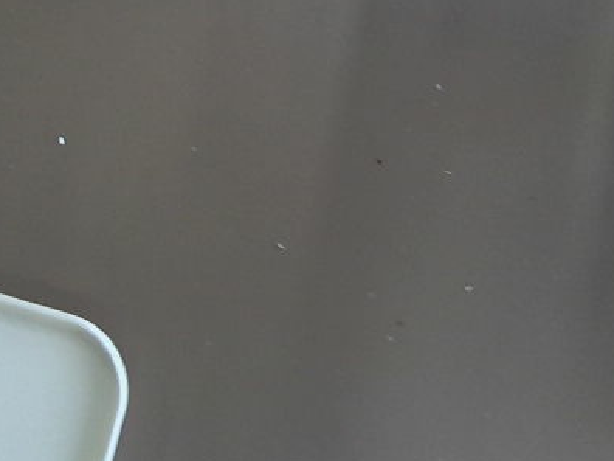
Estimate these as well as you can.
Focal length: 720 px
distance the surface at column 467, row 405 to the surface at column 174, row 190	163 mm.
the surface at column 571, row 25 range from camera	327 mm.
the surface at column 174, row 190 depth estimate	332 mm.
depth to the surface at column 427, row 81	329 mm.
lens-to-surface at column 512, row 399 distance	320 mm.
distance camera to the surface at column 157, row 297	329 mm.
straight-line distance the surface at column 512, row 399 to the surface at column 427, row 81	147 mm.
